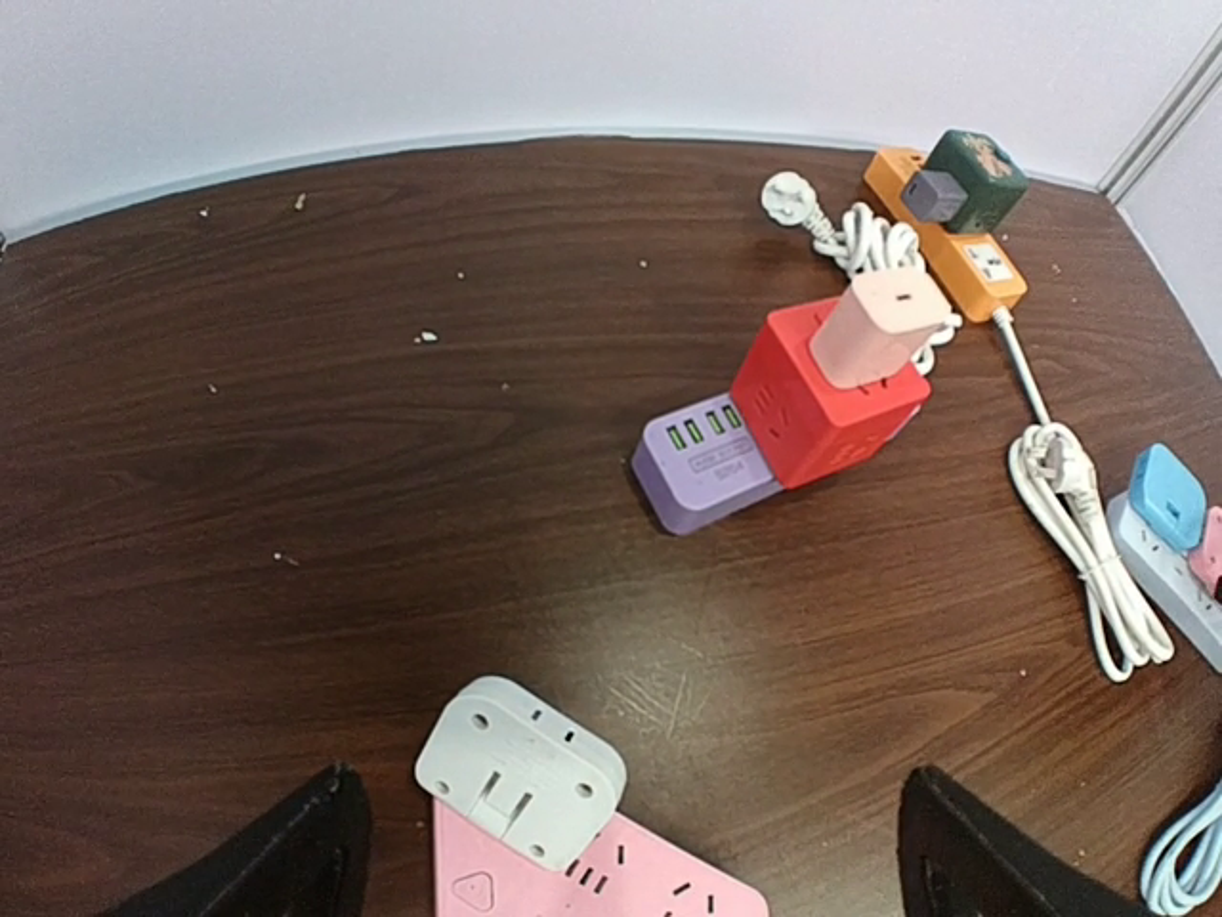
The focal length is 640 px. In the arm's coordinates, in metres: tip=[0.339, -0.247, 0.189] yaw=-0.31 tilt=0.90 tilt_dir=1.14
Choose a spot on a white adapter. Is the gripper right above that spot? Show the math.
White adapter: at (503, 759)
Where the gripper would land: (580, 793)
Error right in the image ~ -0.025 m
Error up in the image ~ 0.010 m
Image right, in the arm's axes = (cos(yaw), sin(yaw)) = (cos(-0.31), sin(-0.31)) = (0.952, -0.305)
Image up, in the arm's axes = (-sin(yaw), cos(yaw)) = (0.305, 0.952)
Move = error right * image right + error up * image up = -0.025 * (0.952, -0.305) + 0.010 * (0.305, 0.952) = (-0.021, 0.017) m
New position = tip + move = (0.339, -0.247) + (-0.021, 0.017) = (0.318, -0.230) m
Distance to move = sqrt((-0.021)**2 + 0.017**2) = 0.027 m
Lined up (within 0.02 m)? 0.027 >= 0.02, so no
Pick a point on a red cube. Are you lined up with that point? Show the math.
Red cube: at (816, 428)
Where the gripper would land: (580, 793)
Error right in the image ~ 0.090 m
Error up in the image ~ 0.137 m
Image right, in the arm's axes = (cos(yaw), sin(yaw)) = (cos(-0.31), sin(-0.31)) = (0.952, -0.305)
Image up, in the arm's axes = (-sin(yaw), cos(yaw)) = (0.305, 0.952)
Move = error right * image right + error up * image up = 0.090 * (0.952, -0.305) + 0.137 * (0.305, 0.952) = (0.127, 0.103) m
New position = tip + move = (0.339, -0.247) + (0.127, 0.103) = (0.466, -0.144) m
Distance to move = sqrt(0.127**2 + 0.103**2) = 0.164 m
Lined up (within 0.02 m)? 0.164 >= 0.02, so no
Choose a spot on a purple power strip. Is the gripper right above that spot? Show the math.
Purple power strip: at (701, 469)
Where the gripper would land: (580, 793)
Error right in the image ~ 0.054 m
Error up in the image ~ 0.141 m
Image right, in the arm's axes = (cos(yaw), sin(yaw)) = (cos(-0.31), sin(-0.31)) = (0.952, -0.305)
Image up, in the arm's axes = (-sin(yaw), cos(yaw)) = (0.305, 0.952)
Move = error right * image right + error up * image up = 0.054 * (0.952, -0.305) + 0.141 * (0.305, 0.952) = (0.094, 0.118) m
New position = tip + move = (0.339, -0.247) + (0.094, 0.118) = (0.433, -0.129) m
Distance to move = sqrt(0.094**2 + 0.118**2) = 0.151 m
Lined up (within 0.02 m)? 0.151 >= 0.02, so no
